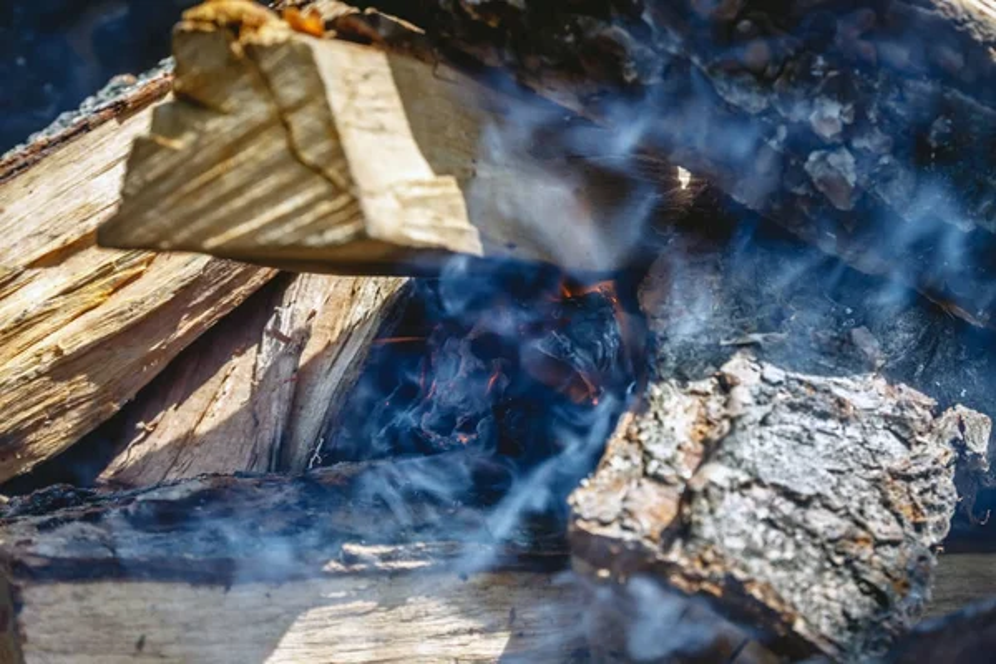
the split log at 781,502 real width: 11.5cm
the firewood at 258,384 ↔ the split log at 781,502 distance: 23.8cm
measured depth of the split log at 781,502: 44.7cm
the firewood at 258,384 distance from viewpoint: 58.8cm
